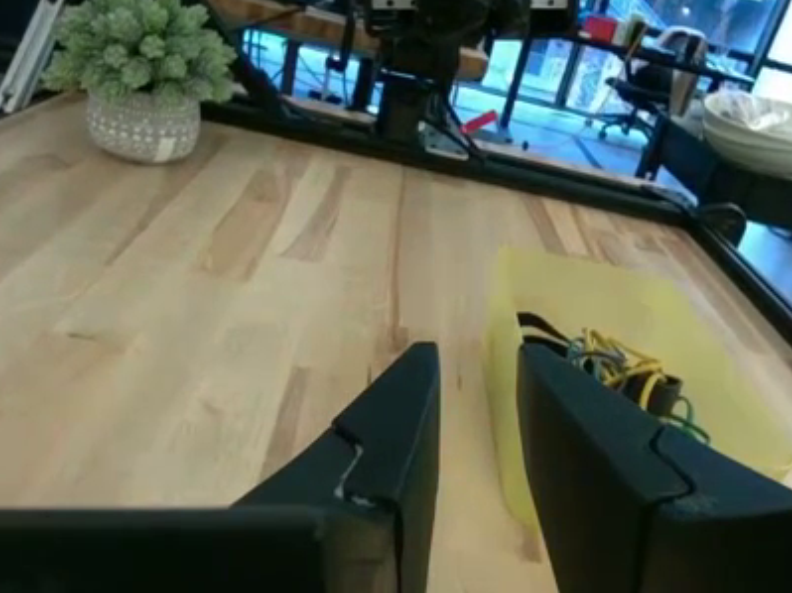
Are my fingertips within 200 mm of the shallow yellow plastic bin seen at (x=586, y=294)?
No
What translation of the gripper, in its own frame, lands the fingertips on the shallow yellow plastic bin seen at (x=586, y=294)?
94 mm right; 114 mm down; 307 mm forward
